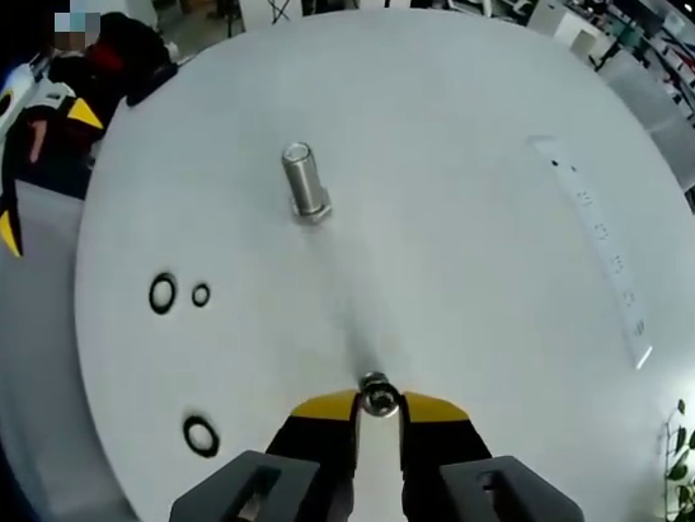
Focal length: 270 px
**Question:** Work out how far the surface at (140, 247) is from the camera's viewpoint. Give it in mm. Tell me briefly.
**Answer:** I'd estimate 204 mm.

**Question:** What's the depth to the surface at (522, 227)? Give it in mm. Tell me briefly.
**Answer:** Approximately 199 mm.

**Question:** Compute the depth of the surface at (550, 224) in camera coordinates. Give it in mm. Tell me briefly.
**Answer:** Close to 200 mm.

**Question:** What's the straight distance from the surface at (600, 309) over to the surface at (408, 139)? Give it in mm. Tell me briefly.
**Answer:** 251 mm or so.

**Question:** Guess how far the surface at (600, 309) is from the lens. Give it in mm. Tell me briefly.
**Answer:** Roughly 171 mm.

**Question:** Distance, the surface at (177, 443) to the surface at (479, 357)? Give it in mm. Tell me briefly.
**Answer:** I get 246 mm.

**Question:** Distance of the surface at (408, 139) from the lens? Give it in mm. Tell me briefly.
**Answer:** Roughly 231 mm from the viewpoint.

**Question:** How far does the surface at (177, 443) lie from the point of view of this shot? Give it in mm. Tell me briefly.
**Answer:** Roughly 146 mm.

